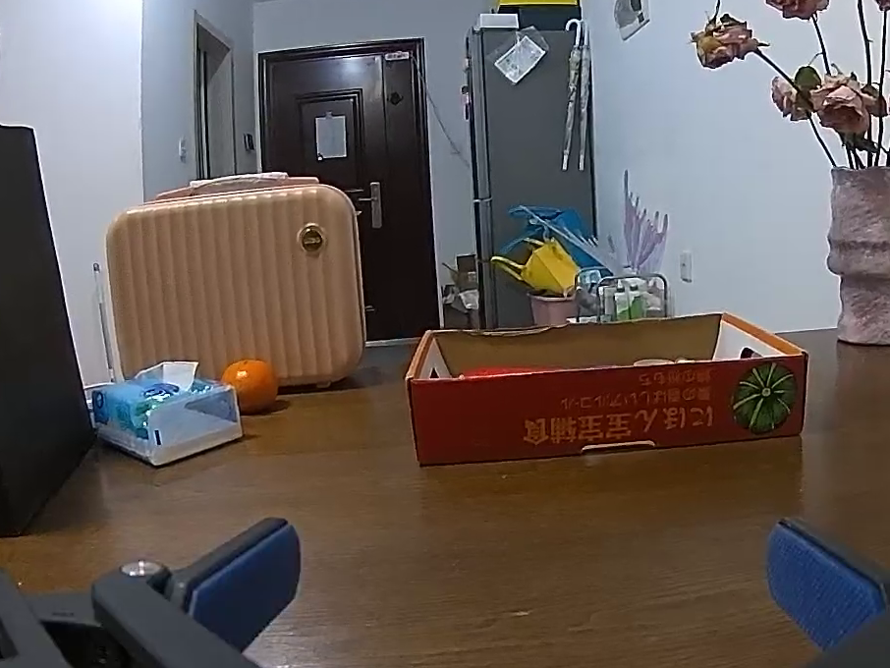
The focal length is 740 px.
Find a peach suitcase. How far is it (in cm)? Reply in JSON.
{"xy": [235, 283], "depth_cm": 78.9}
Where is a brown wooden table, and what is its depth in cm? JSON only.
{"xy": [539, 504], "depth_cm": 49.1}
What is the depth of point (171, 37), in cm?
296.0
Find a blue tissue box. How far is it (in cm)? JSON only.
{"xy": [167, 414], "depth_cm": 58.9}
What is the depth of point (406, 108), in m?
4.951
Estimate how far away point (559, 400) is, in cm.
56.8
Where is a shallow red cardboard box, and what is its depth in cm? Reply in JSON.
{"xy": [607, 398], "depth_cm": 57.2}
